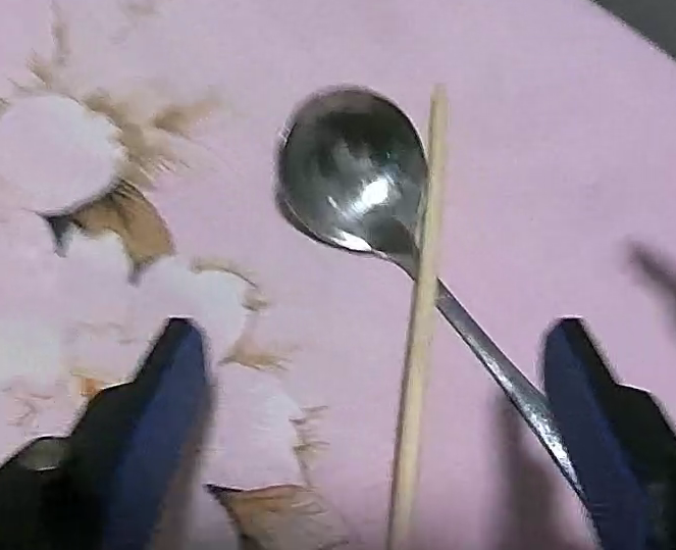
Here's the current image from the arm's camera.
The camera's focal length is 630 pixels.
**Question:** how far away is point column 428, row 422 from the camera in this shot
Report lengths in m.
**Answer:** approx. 0.145m

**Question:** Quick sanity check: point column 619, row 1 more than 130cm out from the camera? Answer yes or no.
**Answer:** no

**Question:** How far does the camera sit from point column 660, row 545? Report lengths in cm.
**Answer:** approx. 6.6cm

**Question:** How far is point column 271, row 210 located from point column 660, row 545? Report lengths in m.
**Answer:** approx. 0.133m

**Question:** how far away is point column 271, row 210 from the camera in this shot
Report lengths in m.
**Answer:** approx. 0.174m

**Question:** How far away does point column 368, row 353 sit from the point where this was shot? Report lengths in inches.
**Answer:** approx. 6.1in

